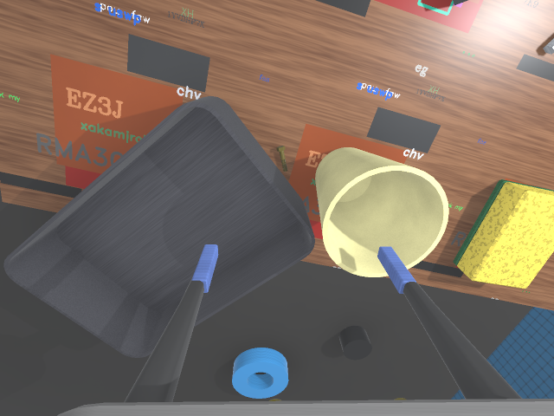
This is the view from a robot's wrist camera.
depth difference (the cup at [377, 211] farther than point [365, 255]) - 32 mm
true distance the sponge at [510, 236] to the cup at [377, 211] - 128 mm
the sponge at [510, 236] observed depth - 247 mm
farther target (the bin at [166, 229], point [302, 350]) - Point [302, 350]
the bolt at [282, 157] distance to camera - 235 mm
